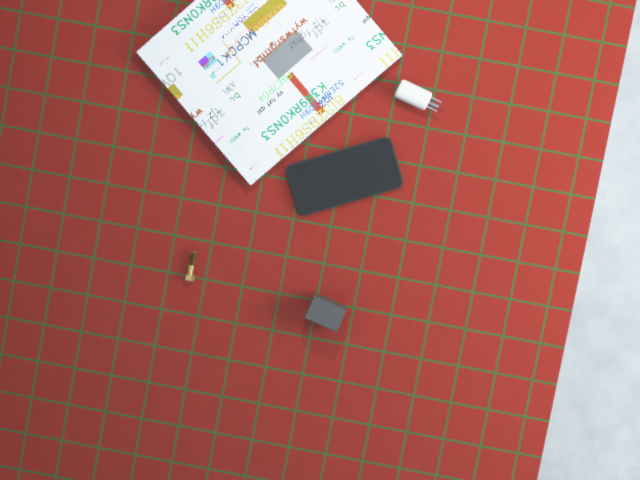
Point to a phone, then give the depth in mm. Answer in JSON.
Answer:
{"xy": [344, 176], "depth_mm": 1542}

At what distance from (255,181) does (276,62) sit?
158 mm

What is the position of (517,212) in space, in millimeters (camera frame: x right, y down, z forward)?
(261, -36, 1548)

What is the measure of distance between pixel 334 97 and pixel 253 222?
0.20 m

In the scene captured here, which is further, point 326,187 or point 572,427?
point 572,427

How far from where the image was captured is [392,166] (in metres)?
1.54

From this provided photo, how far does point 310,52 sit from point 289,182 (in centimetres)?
17.1

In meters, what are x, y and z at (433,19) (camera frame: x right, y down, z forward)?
(0.148, -0.288, 1.532)

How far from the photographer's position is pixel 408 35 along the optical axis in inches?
60.41

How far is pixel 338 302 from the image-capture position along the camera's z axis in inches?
61.50

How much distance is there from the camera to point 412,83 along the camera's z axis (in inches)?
59.79

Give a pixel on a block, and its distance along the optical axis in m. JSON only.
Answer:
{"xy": [325, 312], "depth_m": 1.522}

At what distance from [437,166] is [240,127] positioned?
0.866ft

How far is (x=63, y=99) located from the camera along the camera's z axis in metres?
1.55

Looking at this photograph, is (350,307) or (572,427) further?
(572,427)

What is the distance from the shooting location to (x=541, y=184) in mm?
1544

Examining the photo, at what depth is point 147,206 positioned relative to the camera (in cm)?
155.9

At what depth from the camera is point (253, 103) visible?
5.004 feet

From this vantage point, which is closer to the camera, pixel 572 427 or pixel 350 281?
pixel 350 281
